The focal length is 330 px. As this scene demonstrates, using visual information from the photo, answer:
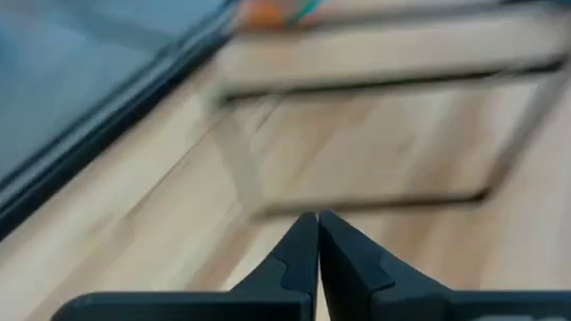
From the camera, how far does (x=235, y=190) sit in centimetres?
34.3

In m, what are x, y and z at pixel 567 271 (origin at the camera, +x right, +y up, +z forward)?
(0.217, -0.086, 0.253)

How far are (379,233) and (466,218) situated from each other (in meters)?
0.08

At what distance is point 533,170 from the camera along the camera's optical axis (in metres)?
0.31

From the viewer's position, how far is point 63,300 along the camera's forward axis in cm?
29.0

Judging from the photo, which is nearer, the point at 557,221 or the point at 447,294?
the point at 447,294

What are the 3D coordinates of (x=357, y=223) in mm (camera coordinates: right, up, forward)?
(65, -57, 302)

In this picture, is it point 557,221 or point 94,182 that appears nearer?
point 557,221

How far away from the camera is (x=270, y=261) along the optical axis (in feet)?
0.23

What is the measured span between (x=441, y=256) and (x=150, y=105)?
0.38 m

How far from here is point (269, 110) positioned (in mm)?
415

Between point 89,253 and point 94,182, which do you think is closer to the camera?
point 89,253

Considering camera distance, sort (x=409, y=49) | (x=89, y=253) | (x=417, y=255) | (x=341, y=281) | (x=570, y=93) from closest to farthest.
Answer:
(x=341, y=281)
(x=417, y=255)
(x=89, y=253)
(x=570, y=93)
(x=409, y=49)

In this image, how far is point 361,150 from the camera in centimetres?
35.6

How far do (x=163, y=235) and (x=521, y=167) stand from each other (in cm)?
35.0

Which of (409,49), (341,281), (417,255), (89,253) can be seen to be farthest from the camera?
(409,49)

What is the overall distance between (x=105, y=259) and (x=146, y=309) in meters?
0.33

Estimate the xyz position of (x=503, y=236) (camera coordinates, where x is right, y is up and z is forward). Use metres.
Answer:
(0.183, -0.064, 0.277)

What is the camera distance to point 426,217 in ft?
0.98

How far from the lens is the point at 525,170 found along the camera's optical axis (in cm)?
31.4

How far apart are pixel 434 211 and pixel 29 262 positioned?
388 mm

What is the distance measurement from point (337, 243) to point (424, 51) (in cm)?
44.6

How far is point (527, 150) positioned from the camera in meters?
0.33
